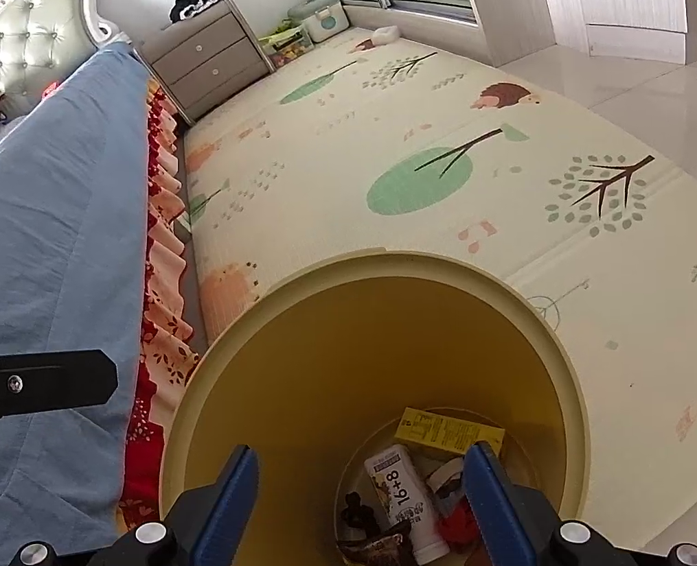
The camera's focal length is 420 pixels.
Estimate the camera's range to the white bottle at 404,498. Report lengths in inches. Estimated at 15.5 inches.
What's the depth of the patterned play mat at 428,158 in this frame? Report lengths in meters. Roughly 0.800 meters.
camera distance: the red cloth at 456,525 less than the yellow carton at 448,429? yep
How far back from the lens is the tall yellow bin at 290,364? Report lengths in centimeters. Approximately 35.8 centimeters.
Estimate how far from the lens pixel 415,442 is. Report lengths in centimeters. It's roughly 42.5 centimeters from the lens.
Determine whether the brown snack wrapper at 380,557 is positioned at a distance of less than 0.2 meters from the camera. nope
